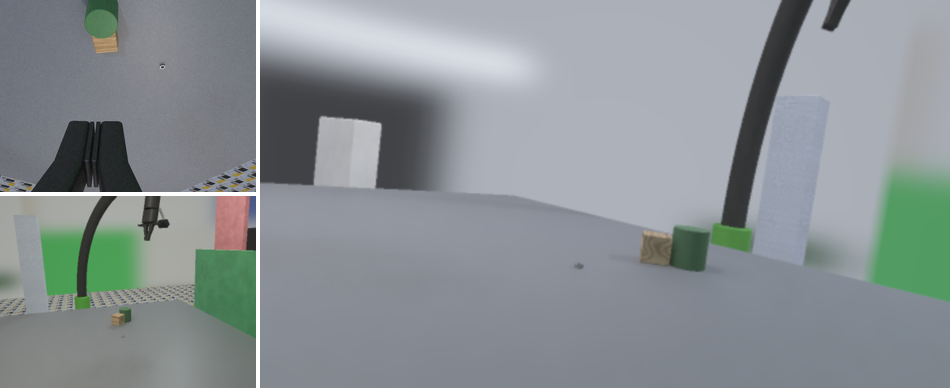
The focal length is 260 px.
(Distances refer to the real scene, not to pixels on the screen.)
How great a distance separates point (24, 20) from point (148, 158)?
0.543m

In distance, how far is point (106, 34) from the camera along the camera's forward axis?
400 mm

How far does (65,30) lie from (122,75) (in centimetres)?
15.0

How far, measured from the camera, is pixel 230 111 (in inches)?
24.98

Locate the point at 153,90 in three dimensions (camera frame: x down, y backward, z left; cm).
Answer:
(-1.3, -57.6, -5.5)

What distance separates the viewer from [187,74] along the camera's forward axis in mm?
542

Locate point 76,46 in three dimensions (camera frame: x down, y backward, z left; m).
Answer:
(-0.093, -0.482, 0.096)

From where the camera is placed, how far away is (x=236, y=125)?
68.1 centimetres

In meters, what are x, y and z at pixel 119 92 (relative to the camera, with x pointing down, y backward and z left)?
(-0.008, -0.580, 0.020)

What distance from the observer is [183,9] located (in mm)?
432

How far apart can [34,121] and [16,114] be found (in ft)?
0.158

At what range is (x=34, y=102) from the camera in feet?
1.975

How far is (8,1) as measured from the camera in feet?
1.354

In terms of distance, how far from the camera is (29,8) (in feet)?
1.385

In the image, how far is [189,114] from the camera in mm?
642

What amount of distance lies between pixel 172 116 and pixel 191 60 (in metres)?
0.179
